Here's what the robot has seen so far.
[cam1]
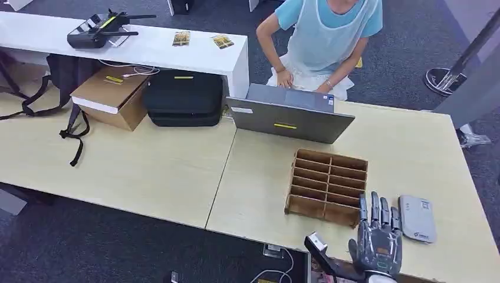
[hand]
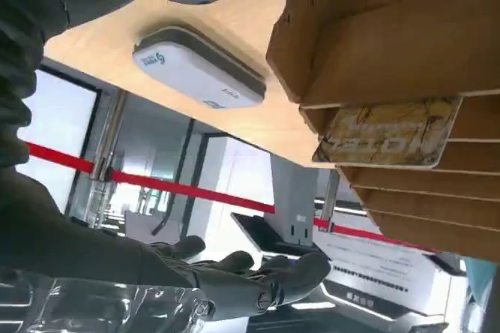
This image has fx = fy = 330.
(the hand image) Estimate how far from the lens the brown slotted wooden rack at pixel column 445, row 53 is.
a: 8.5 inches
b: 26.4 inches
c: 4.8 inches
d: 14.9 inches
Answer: c
